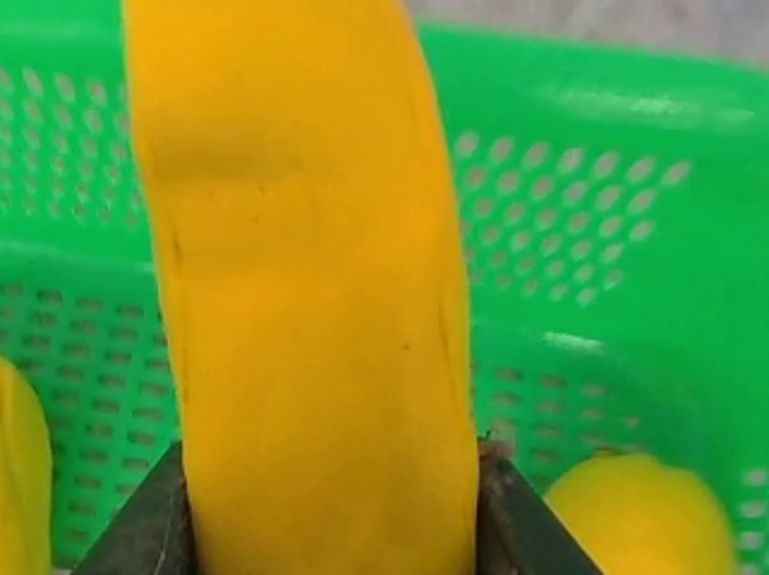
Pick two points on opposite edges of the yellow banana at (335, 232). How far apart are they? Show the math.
Physical span: about 2.5 cm
Opposite edges: (156, 250), (456, 220)
Apparent span = sqrt((456 - 156)^2 + (250 - 220)^2) = 301 px
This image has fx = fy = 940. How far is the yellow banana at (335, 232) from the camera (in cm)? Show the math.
Depth = focal length * physical span / apparent span = 940 * 2.5 / 301 = 7.8 cm
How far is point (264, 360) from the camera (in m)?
0.074
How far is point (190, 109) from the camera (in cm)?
7.5
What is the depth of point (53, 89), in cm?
20.7
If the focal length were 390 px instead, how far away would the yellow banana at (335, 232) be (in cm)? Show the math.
Depth = focal length * physical span / apparent span = 390 * 2.5 / 301 = 3.2 cm
